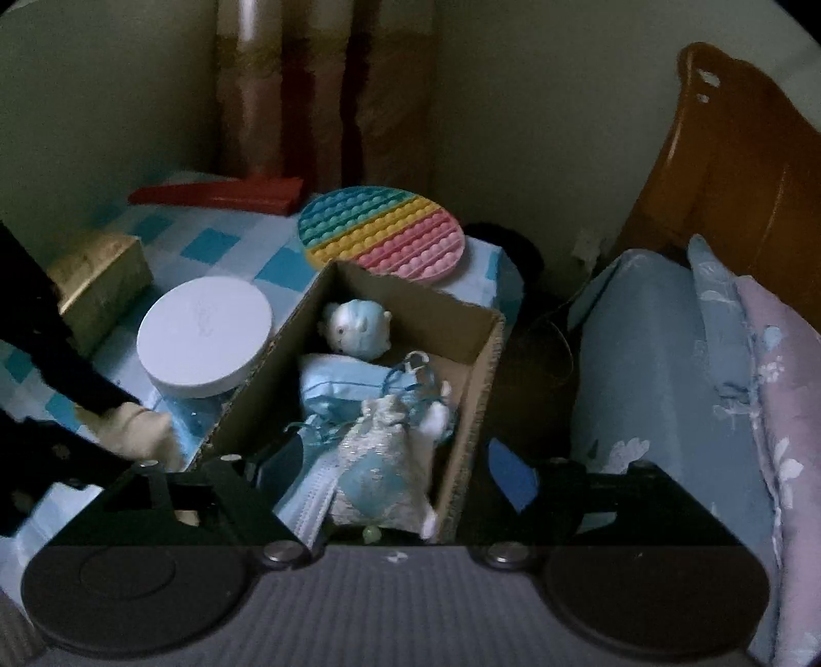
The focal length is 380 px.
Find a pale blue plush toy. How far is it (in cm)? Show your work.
Pixel: (356, 329)
Edges: (323, 318), (390, 337)
Size in pixels = sqrt((390 - 323)^2 + (337 - 318)^2) = 70 px
True size: about 5.0 cm
Depth = focal length * true size / size in pixels = 380 * 5.0 / 70 = 27.1 cm
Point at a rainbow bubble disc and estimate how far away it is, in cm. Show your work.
Pixel: (382, 233)
Edges: (298, 221), (463, 241)
Size in pixels = sqrt((463 - 298)^2 + (241 - 221)^2) = 166 px
True size: about 18.9 cm
Depth = focal length * true size / size in pixels = 380 * 18.9 / 166 = 43.3 cm
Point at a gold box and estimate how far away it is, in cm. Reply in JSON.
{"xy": [97, 277], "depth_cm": 24.8}
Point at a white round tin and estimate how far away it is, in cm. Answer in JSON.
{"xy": [202, 338], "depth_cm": 21.5}
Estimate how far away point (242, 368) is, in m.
0.208
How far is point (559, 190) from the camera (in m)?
0.934
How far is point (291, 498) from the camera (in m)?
0.198
